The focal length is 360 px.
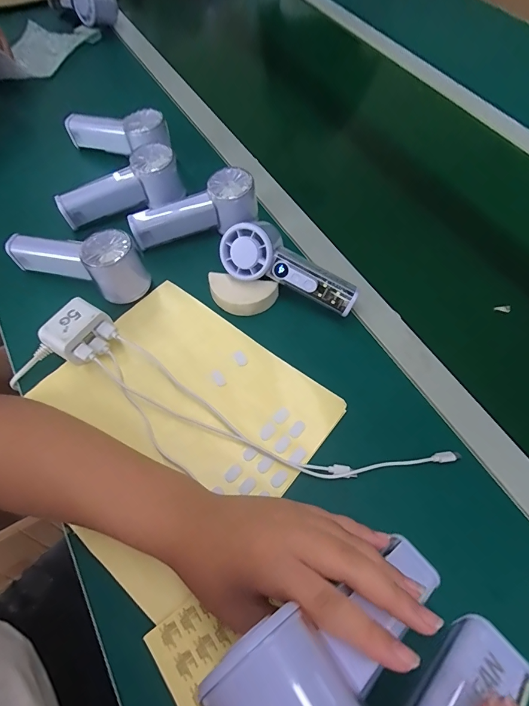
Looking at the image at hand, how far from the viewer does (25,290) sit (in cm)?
69.8

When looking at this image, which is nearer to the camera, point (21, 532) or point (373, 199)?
point (21, 532)

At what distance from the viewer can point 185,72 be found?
1150 mm

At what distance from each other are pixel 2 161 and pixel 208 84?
0.88 m

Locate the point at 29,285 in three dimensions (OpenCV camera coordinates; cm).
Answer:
(-45.5, -12.7, 69.8)

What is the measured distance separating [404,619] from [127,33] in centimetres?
100.7

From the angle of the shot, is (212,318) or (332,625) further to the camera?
(212,318)

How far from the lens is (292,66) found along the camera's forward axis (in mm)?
1405

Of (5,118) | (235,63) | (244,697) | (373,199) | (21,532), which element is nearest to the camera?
(244,697)

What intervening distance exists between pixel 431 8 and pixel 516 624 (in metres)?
1.45

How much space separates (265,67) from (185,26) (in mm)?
466

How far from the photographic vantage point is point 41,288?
718 millimetres

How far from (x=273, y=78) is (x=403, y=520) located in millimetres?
1609

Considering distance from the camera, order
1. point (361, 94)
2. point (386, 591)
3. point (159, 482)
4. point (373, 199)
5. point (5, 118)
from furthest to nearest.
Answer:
point (361, 94) → point (373, 199) → point (5, 118) → point (159, 482) → point (386, 591)

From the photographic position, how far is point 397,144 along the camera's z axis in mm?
894

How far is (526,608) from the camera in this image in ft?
0.90

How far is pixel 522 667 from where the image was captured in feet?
0.60

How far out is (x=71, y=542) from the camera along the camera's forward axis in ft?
0.95

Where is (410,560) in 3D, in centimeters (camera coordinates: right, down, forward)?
(9.3, 13.5, 22.6)

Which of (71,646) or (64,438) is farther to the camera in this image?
(71,646)

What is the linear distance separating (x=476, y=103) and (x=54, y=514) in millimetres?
1541

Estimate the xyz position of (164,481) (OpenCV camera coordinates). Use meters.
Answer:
(-0.072, 0.093, 0.250)

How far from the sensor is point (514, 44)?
108.3 cm
